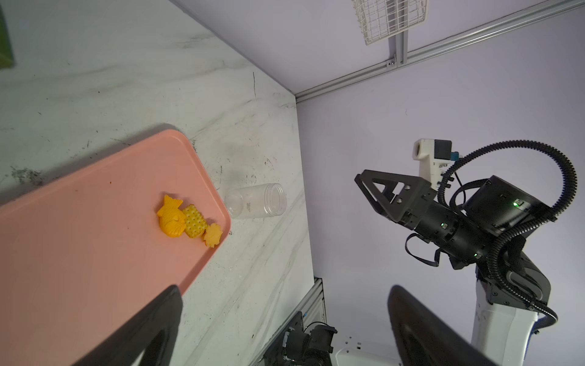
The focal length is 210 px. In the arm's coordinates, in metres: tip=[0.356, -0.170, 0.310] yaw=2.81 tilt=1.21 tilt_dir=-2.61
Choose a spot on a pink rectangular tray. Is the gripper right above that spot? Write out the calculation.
Pink rectangular tray: at (90, 258)
Where the gripper would land: (70, 272)
Error right in the image ≈ 0.014 m
Error up in the image ≈ 0.014 m
Image right, in the arm's axes = (cos(yaw), sin(yaw)) = (cos(2.81), sin(2.81)) = (-0.946, 0.326)
Image up, in the arm's axes = (-sin(yaw), cos(yaw)) = (-0.326, -0.946)
Move = error right × image right + error up × image up = 0.014 × (-0.946, 0.326) + 0.014 × (-0.326, -0.946) = (-0.018, -0.009) m
New position = tip + move = (0.356, -0.170) + (-0.018, -0.009) = (0.338, -0.179) m
Length of the move = √((-0.018)² + (-0.009)²) = 0.02012 m
Lined up (within 0.02 m)? 0.02012 ≥ 0.02, so no
